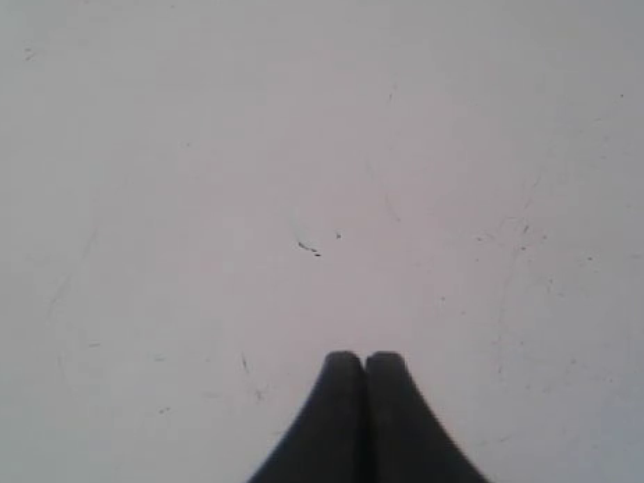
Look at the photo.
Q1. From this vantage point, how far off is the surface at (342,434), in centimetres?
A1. 8.8 centimetres

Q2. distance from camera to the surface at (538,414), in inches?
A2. 9.8 inches

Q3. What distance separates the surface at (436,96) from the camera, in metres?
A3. 0.397 metres

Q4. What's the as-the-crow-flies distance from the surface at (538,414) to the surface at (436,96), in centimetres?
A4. 21.0 centimetres

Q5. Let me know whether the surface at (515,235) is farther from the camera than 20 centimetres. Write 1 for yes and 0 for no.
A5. 1

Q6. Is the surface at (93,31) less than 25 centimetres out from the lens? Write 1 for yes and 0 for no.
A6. 0

